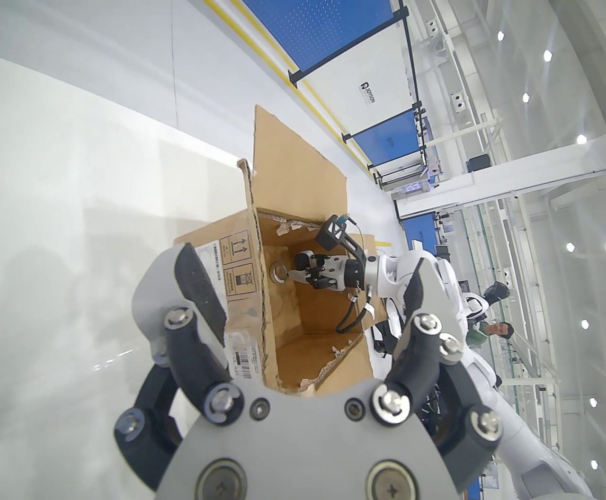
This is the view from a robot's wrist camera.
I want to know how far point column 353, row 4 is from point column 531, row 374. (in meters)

Approx. 7.905 meters.

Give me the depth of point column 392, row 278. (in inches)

Approx. 15.6 inches.

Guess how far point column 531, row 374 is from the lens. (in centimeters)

Approx. 505.6 centimeters.

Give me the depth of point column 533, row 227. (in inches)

Approx. 190.5 inches.

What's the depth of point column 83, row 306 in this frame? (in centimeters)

Approx. 23.4 centimeters.

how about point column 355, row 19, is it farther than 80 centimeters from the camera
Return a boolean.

True

